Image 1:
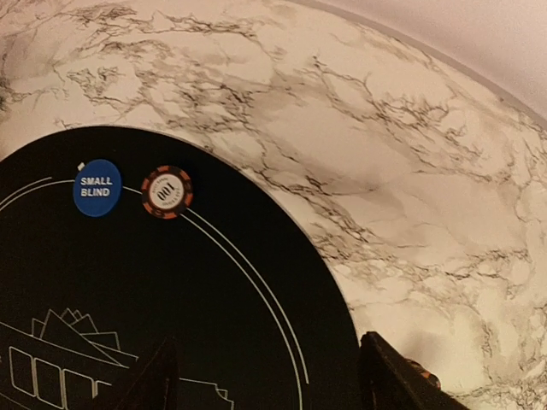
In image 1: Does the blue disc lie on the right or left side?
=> left
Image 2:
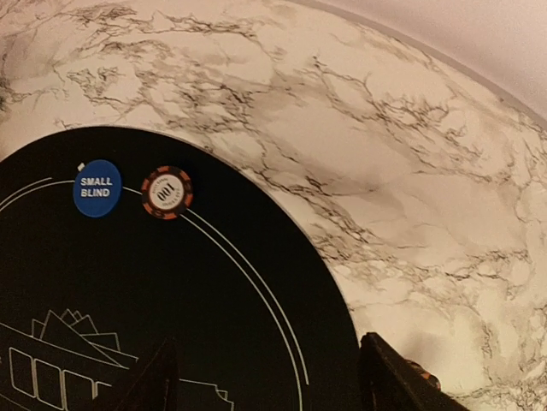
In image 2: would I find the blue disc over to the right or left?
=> left
